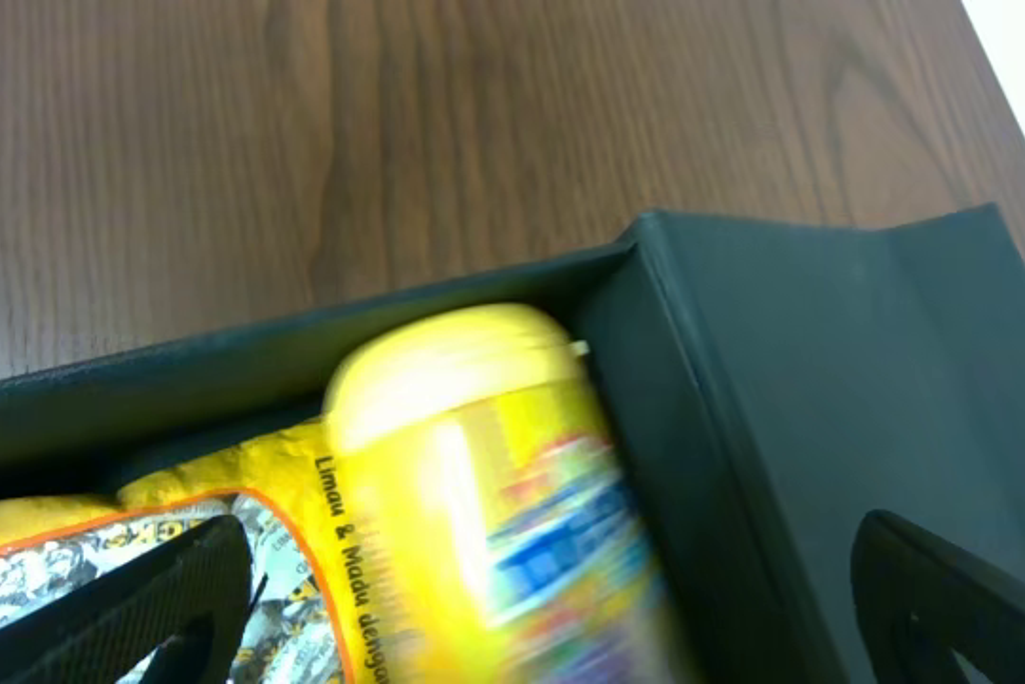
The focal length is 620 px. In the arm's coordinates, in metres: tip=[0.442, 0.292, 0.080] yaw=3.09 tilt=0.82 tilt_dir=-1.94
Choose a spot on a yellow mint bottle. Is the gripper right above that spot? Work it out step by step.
Yellow mint bottle: at (498, 589)
Where the gripper would land: (508, 563)
Offset right in the image ≈ -0.001 m
Offset up in the image ≈ -0.005 m
Image right, in the arm's axes = (cos(yaw), sin(yaw)) = (cos(3.09), sin(3.09)) = (-0.999, 0.052)
Image up, in the arm's axes = (-sin(yaw), cos(yaw)) = (-0.052, -0.999)
Move = offset right × image right + offset up × image up = -0.001 × (-0.999, 0.052) + (-0.005) × (-0.052, -0.999) = (0.001, 0.005) m
New position = tip + move = (0.442, 0.292) + (0.001, 0.005) = (0.443, 0.297) m
Length of the move = √(0.001² + 0.005²) = 0.005 m
Lined up (within 0.02 m)? 0.005 < 0.02, so yes
